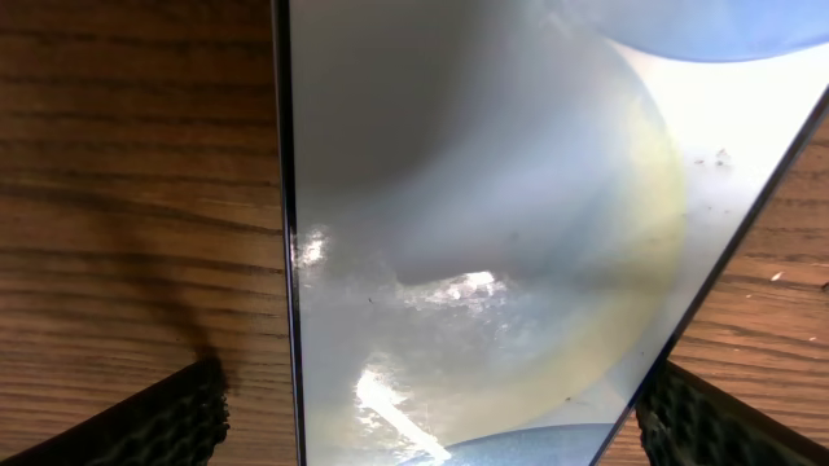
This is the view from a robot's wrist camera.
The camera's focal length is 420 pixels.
- State the distance between the gripper fingertips and the phone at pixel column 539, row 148.
1. 5.9 centimetres
2. 1.7 centimetres
3. 3.1 centimetres
- 1
